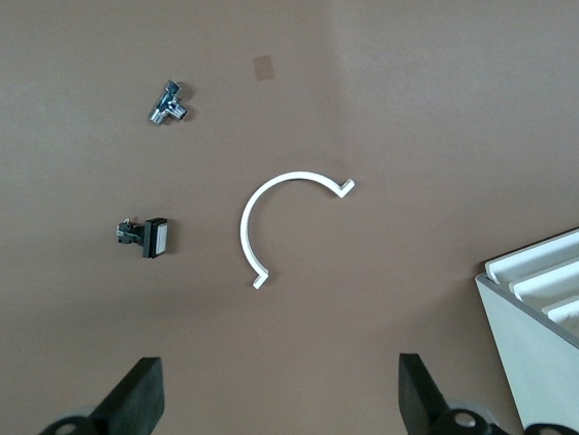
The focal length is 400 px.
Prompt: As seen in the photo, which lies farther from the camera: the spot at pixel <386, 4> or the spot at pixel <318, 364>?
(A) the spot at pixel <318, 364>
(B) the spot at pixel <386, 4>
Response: (A)

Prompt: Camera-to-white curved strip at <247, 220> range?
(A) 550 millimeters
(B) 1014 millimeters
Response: (A)

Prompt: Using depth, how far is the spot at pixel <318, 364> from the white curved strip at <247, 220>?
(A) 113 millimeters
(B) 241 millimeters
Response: (B)

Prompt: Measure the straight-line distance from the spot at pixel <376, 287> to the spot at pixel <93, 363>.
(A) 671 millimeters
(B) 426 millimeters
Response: (B)

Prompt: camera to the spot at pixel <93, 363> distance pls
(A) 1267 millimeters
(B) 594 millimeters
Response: (B)

